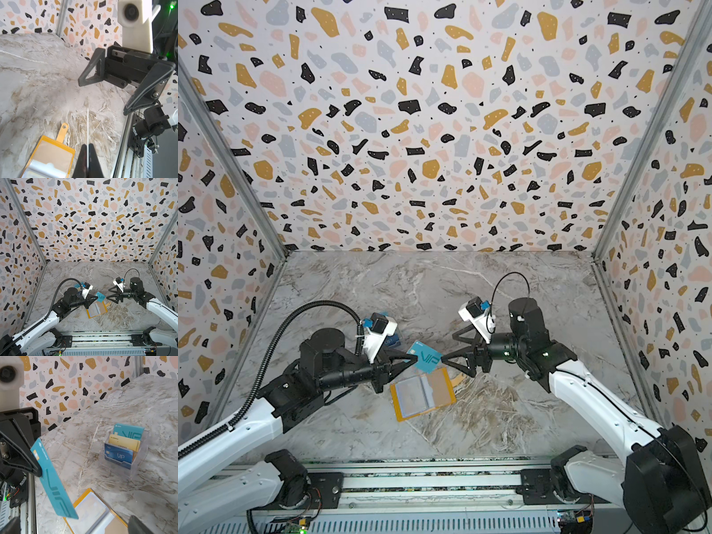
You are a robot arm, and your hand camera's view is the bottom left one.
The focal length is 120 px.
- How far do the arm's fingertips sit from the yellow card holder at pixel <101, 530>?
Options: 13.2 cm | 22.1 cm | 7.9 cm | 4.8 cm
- 22.1 cm
